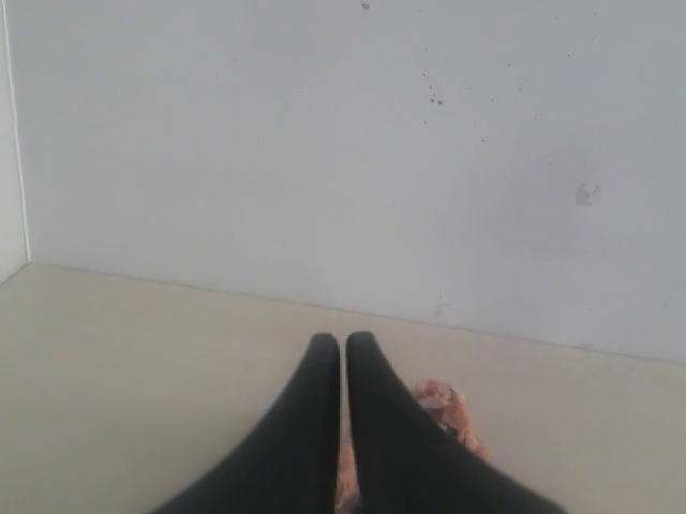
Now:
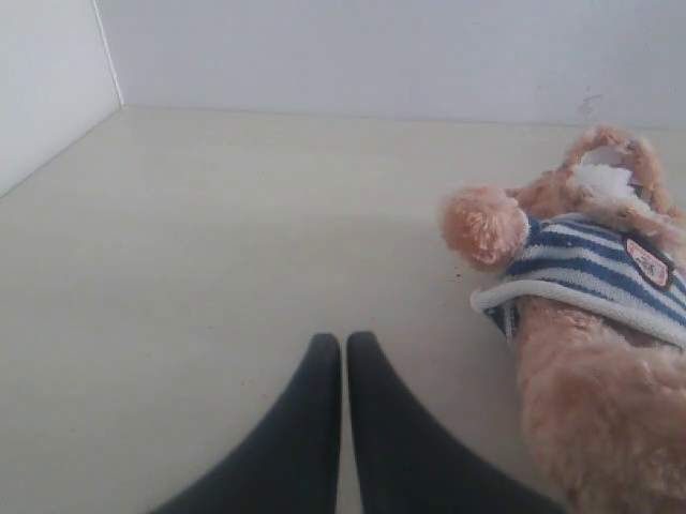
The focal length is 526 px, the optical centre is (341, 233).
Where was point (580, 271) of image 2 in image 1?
out of view
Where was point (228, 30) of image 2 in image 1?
[146, 215]
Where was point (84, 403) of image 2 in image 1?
out of view
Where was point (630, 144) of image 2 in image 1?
[451, 397]
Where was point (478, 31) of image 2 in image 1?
[358, 246]
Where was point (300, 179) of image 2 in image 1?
[195, 365]
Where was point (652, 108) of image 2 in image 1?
[488, 317]
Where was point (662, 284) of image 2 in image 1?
out of view
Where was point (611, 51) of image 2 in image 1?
[457, 274]
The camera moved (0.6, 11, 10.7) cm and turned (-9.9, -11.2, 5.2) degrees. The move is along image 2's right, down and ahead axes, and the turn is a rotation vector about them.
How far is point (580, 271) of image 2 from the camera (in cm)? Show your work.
Match in image 1: out of view, so can't triangulate
Estimated depth ≈ 28.1 cm
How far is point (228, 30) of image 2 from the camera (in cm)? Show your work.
Match in image 1: (146, 215)
Lens distortion: small
Corrected for the turn = (146, 215) rotated by (9.9, 11.2, -5.2) degrees = (249, 138)
Disparity in y = 138 - 30 = 108 px
Pixels from centre = 138 - 233 = -95 px
Depth = (focal length * move down - pixels from centre * move ahead) / disparity = (526 * 11 - (-95) * 10.7) / 108 = (5786 - (-1016.5)) / 108 = 6802.5 / 108 = 63.0 cm
